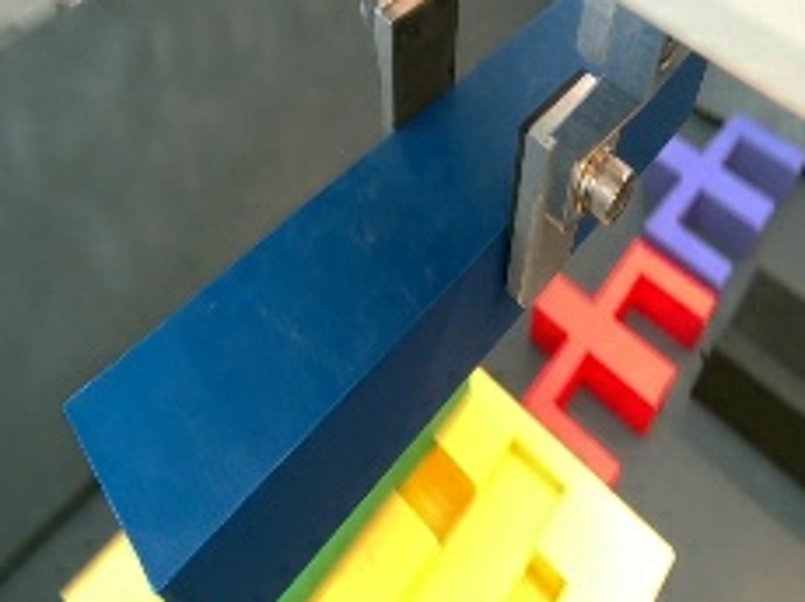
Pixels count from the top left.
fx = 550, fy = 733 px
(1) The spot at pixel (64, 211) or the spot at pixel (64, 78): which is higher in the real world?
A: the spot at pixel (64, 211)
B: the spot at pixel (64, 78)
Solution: B
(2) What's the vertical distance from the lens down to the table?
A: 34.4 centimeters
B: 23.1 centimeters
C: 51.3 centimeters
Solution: A
